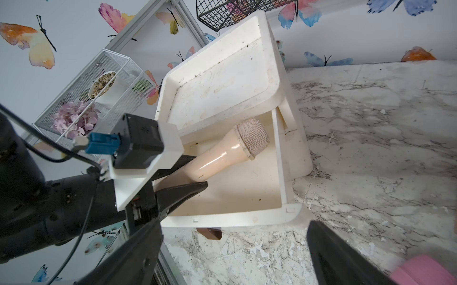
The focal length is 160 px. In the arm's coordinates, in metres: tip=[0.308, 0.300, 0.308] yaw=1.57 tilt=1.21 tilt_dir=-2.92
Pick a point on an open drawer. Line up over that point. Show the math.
Open drawer: at (279, 160)
Where the gripper would land: (312, 266)
Offset right in the picture ≈ 0.024 m, ignoring height (the point only appears left of the landing spot because of the viewpoint)
Offset up in the picture ≈ 0.080 m
Picture right, in the arm's axes = (cos(yaw), sin(yaw)) = (cos(1.57), sin(1.57)) = (0.001, 1.000)
Picture up, in the arm's axes = (-sin(yaw), cos(yaw)) = (-1.000, 0.001)
Move = offset right * picture right + offset up * picture up = 0.024 * (0.001, 1.000) + 0.080 * (-1.000, 0.001) = (-0.080, 0.024) m
Goal = tip + move = (0.308, 0.300) + (-0.080, 0.024) = (0.228, 0.324) m
Distance to move = sqrt((-0.080)^2 + 0.024^2) = 0.084 m
Already lined up (within 0.02 m)? 0.084 >= 0.02, so no
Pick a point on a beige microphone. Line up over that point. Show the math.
Beige microphone: at (222, 152)
Where the gripper would land: (312, 266)
Offset right in the picture ≈ -0.034 m
Offset up in the picture ≈ 0.091 m
Picture right, in the arm's axes = (cos(yaw), sin(yaw)) = (cos(1.57), sin(1.57)) = (0.001, 1.000)
Picture up, in the arm's axes = (-sin(yaw), cos(yaw)) = (-1.000, 0.001)
Move = offset right * picture right + offset up * picture up = -0.034 * (0.001, 1.000) + 0.091 * (-1.000, 0.001) = (-0.091, -0.034) m
Goal = tip + move = (0.308, 0.300) + (-0.091, -0.034) = (0.217, 0.266) m
Distance to move = sqrt((-0.091)^2 + (-0.034)^2) = 0.097 m
Already lined up (within 0.02 m)? 0.097 >= 0.02, so no
